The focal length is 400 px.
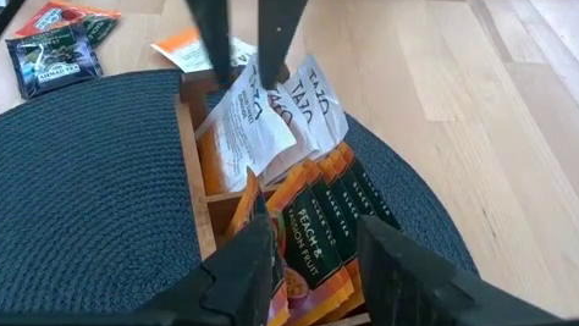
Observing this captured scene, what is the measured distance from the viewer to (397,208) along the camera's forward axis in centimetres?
26.8

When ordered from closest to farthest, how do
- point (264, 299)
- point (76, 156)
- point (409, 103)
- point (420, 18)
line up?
point (264, 299)
point (76, 156)
point (409, 103)
point (420, 18)

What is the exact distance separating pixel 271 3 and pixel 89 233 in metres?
0.175

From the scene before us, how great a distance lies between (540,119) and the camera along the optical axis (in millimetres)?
341

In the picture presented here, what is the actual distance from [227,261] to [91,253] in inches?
7.67

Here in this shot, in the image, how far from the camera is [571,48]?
411mm

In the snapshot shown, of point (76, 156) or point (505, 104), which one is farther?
point (505, 104)

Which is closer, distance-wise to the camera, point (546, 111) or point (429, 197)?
point (429, 197)

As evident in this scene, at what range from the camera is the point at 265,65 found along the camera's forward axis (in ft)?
0.683

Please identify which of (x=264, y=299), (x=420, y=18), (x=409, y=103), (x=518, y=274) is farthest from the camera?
(x=420, y=18)

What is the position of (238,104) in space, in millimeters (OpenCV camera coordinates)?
(-30, -34, 233)

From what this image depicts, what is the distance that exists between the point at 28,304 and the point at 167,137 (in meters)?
0.140

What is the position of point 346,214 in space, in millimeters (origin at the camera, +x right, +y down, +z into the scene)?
(26, 24, 181)

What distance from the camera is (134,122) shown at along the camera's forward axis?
0.302m

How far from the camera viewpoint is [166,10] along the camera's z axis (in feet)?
1.329

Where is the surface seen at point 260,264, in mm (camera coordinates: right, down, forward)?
(-6, 21, 82)

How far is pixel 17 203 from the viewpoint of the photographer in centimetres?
25.0

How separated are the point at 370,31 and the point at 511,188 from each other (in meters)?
0.206

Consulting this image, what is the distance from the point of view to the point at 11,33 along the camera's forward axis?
36.3 cm

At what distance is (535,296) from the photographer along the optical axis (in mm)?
239

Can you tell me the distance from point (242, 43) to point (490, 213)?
254 mm

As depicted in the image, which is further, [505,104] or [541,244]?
[505,104]
